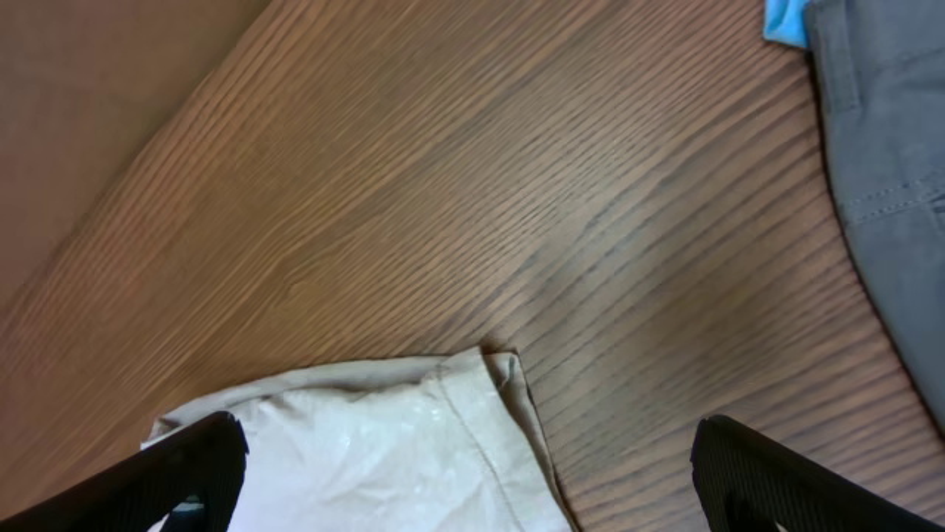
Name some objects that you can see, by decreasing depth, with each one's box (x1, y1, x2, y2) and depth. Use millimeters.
1. white cloth: [143, 350, 571, 532]; 293 mm
2. gray pants: [806, 0, 945, 427]; 210 mm

